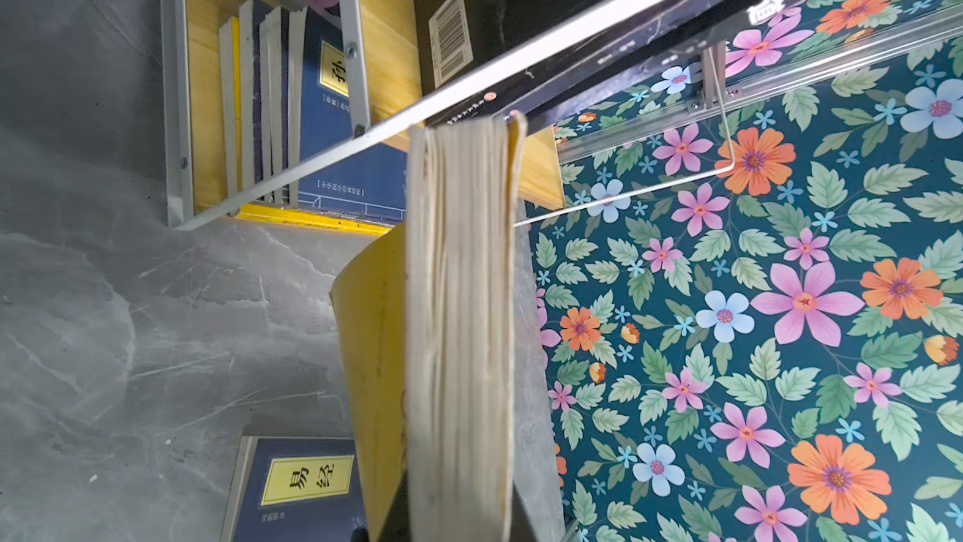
Let me know the depth of the yellow title label seen at [303, 478]. Roughly is fine. About 13 in from the camera.
Is the yellow title label seen at [303, 478] rightward of where the gripper currently is? Write 1 for yes and 0 for no. 0
